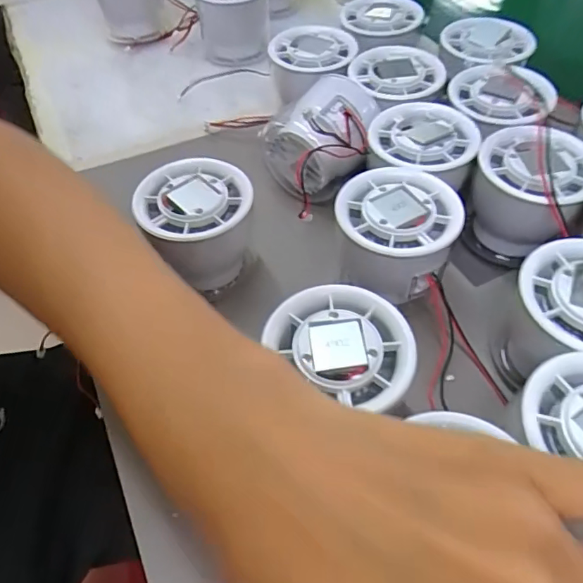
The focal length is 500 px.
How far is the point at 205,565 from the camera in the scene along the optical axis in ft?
0.647

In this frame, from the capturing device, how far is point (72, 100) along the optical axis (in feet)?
1.319

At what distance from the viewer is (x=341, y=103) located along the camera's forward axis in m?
0.277

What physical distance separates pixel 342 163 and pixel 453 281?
0.087 metres

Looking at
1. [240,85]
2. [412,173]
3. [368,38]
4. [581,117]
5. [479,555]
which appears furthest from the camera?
[240,85]

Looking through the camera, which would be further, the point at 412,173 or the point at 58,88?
the point at 58,88

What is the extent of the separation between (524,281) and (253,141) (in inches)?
8.24

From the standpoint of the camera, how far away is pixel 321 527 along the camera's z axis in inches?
4.59

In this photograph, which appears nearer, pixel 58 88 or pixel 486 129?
pixel 486 129

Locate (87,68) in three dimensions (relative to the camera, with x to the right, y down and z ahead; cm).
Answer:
(-17.3, -18.9, 42.4)

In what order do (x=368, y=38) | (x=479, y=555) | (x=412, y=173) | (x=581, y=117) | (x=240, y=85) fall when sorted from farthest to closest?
(x=240, y=85) → (x=368, y=38) → (x=581, y=117) → (x=412, y=173) → (x=479, y=555)

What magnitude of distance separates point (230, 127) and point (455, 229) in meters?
0.192

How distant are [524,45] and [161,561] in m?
0.342

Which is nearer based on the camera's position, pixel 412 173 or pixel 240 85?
pixel 412 173

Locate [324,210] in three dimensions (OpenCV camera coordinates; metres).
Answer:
(0.020, -0.050, 0.310)

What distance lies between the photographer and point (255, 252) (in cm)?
29.1

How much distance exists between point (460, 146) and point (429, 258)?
77 millimetres

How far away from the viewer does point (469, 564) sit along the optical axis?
104 mm

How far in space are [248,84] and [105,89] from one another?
0.120 metres

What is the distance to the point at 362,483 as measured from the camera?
12.2 centimetres

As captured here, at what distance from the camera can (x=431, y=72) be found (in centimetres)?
30.3

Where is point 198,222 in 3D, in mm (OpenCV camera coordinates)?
(-43, -33, 236)

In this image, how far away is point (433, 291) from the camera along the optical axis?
9.90 inches
